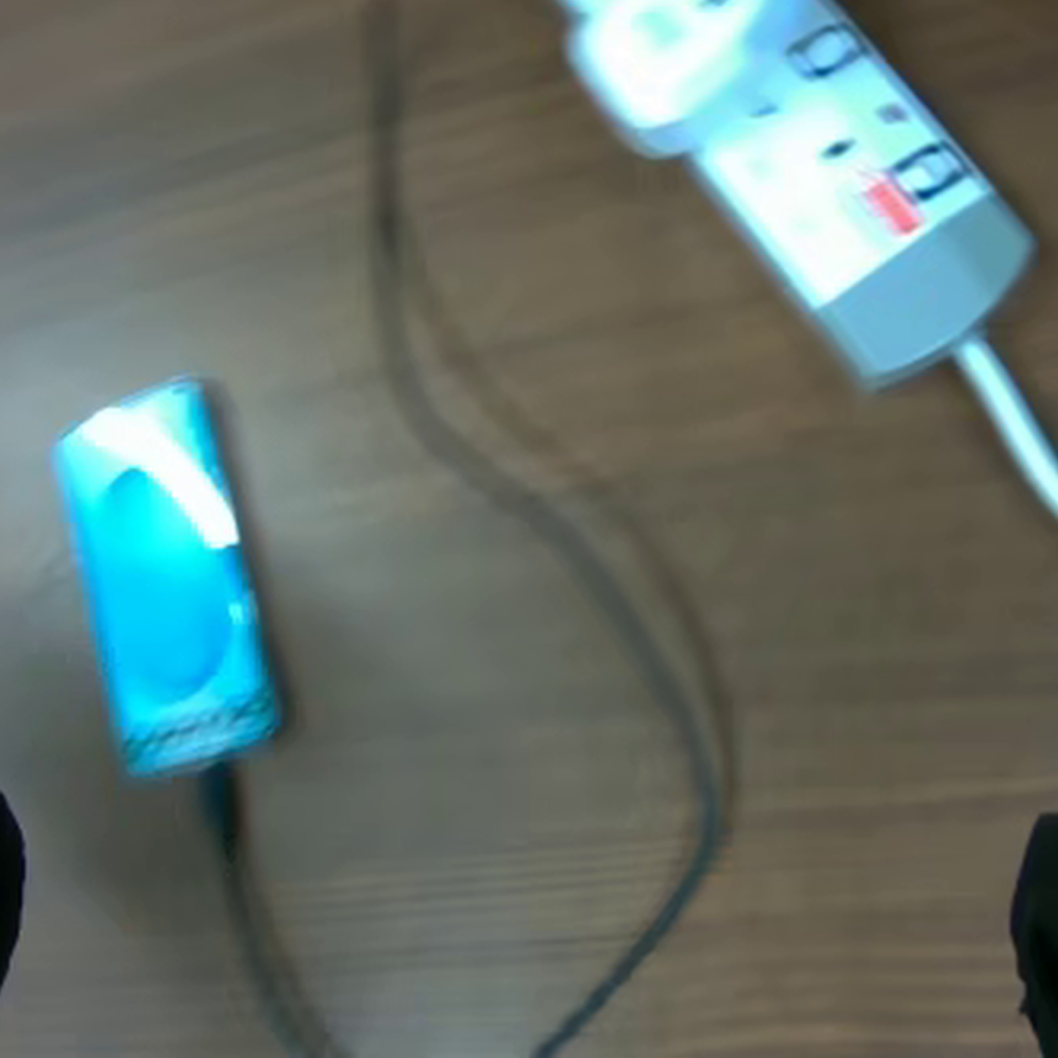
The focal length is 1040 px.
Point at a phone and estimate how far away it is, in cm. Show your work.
Pixel: (141, 473)
Opposite edges: (128, 400), (206, 765)
Span in pixels = sqrt((206 - 128)**2 + (765 - 400)**2) = 373 px
Physical span ~ 14.9 cm
Distance = focal length * physical span / span in pixels = 1040 * 14.9 / 373 = 41.5 cm
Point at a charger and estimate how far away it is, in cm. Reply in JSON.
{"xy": [737, 81], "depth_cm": 32.6}
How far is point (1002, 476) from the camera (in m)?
0.34
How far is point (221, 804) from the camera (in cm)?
40.0
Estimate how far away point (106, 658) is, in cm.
41.4
